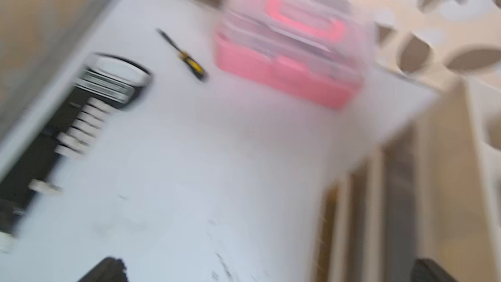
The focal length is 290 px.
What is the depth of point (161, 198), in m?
0.40
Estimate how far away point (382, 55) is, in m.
0.65
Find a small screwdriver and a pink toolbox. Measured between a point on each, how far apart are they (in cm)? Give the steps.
Small screwdriver: at (183, 56), depth ≈ 51.3 cm
Pink toolbox: at (287, 51), depth ≈ 47.0 cm
Difference across the image ≈ 17.8 cm
Depth difference = 51.3 - 47.0 = 4.3 cm
Straight-line distance = sqrt(difference across the image^2 + depth difference^2) = sqrt(17.8^2 + 4.3^2) = 18.3 cm
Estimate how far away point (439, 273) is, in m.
0.08
